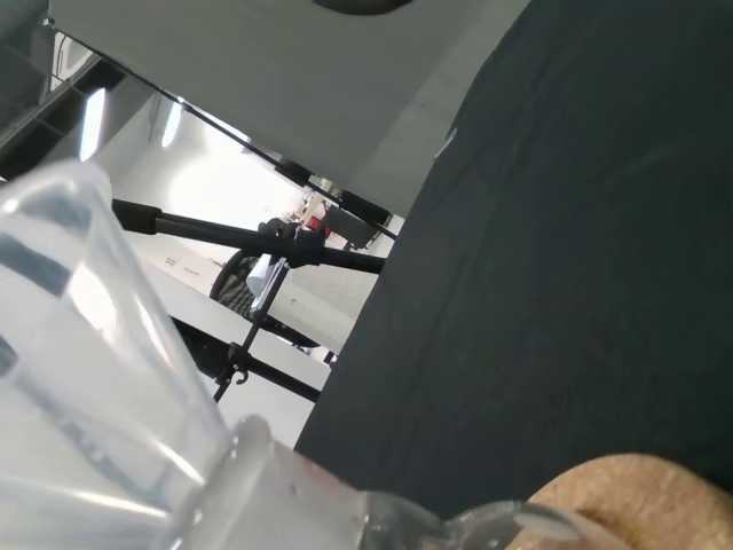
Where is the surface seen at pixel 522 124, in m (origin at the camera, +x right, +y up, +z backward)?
(0.105, 0.105, -0.483)

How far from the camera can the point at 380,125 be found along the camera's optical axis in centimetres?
202.7

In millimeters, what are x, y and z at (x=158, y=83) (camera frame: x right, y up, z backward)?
(-631, 579, -2111)

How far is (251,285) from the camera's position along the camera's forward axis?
8.382 feet

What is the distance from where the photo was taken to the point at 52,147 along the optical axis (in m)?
5.513

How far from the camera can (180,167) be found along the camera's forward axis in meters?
5.579

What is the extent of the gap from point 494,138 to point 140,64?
5.916 feet

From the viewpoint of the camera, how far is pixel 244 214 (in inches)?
216.84

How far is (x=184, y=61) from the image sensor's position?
6.659 feet

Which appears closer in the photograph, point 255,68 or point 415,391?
point 415,391

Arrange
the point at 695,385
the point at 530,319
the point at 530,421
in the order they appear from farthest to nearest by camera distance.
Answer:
the point at 530,319 > the point at 530,421 > the point at 695,385

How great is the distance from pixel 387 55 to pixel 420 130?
243 mm

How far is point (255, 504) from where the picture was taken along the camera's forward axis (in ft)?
0.306

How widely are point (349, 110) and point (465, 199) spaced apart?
1.571 meters

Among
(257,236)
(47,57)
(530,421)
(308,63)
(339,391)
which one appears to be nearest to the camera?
(530,421)

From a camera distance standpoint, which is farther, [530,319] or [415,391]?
[415,391]

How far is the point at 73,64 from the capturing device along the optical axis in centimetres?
548.8

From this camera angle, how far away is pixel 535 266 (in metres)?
0.305

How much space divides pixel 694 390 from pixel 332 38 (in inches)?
71.51

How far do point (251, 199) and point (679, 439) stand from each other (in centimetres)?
545.6

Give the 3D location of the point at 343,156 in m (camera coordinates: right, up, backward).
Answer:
(-0.082, 0.370, -2.158)

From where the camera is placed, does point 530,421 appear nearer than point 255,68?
Yes

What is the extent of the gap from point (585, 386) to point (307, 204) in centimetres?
493.4
